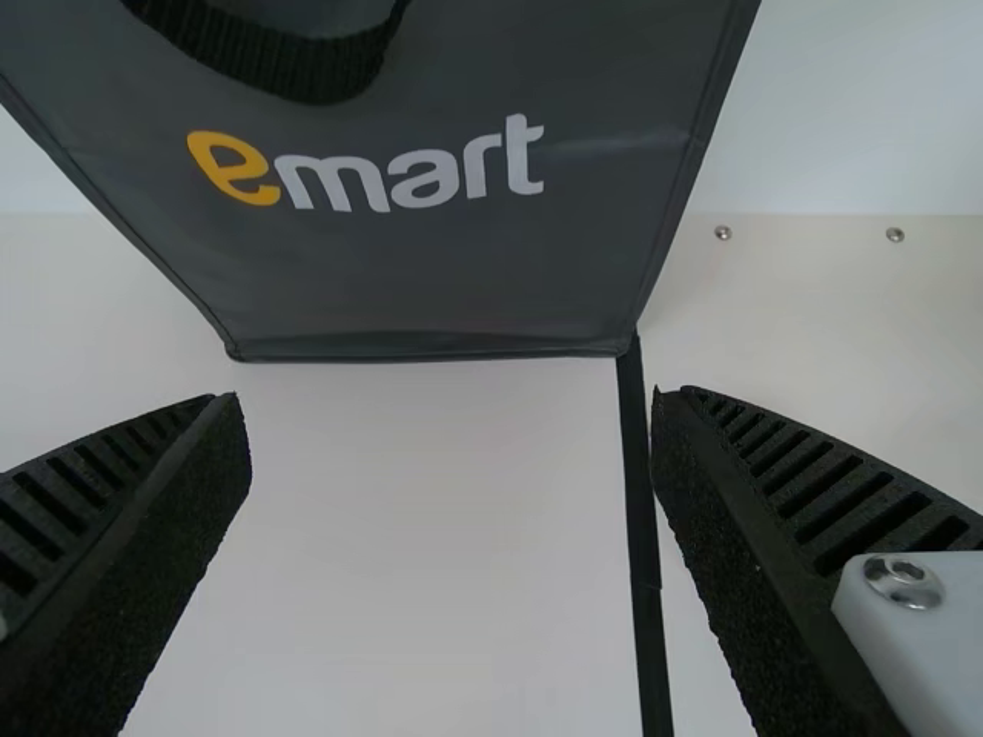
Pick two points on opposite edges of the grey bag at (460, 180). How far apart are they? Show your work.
True size ≈ 28.8 cm
Edges: (72, 180), (693, 180)
Apparent size = 693 - 72 = 621 px
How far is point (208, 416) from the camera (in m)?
0.10
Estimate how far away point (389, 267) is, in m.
0.33
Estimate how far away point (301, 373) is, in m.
0.44
